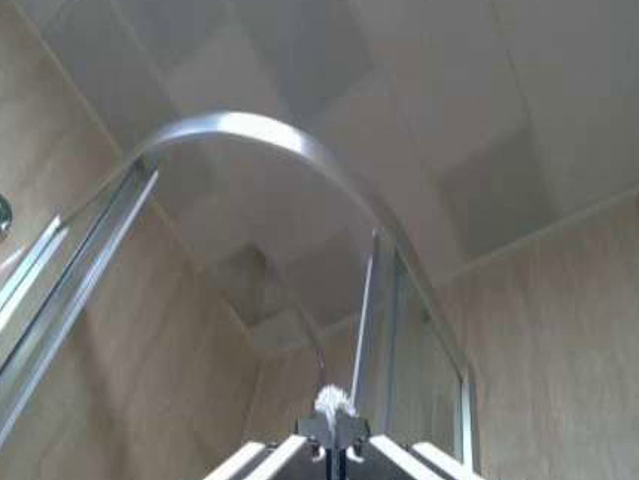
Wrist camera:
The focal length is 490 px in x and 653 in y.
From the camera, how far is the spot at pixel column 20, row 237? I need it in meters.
From the lens, the spot at pixel column 20, row 237 is about 1.32 m away.
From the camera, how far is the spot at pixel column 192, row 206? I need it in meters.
From the lens, the spot at pixel column 192, row 206 is about 1.74 m away.
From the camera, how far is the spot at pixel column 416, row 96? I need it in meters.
From the lens, the spot at pixel column 416, row 96 is about 1.43 m away.
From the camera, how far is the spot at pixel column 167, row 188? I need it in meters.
From the lens, the spot at pixel column 167, row 188 is about 1.71 m away.
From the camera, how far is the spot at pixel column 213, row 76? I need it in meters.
From the lens, the spot at pixel column 213, row 76 is about 1.50 m away.
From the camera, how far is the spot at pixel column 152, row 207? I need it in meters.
From the lens, the spot at pixel column 152, row 207 is about 1.73 m away.
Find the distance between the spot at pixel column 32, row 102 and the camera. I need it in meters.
The z-distance from the camera to the spot at pixel column 32, row 102 is 1.46 m.
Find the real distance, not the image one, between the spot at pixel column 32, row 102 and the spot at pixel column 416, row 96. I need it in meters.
Straight-line distance, the spot at pixel column 32, row 102 to the spot at pixel column 416, row 96: 1.15 m.
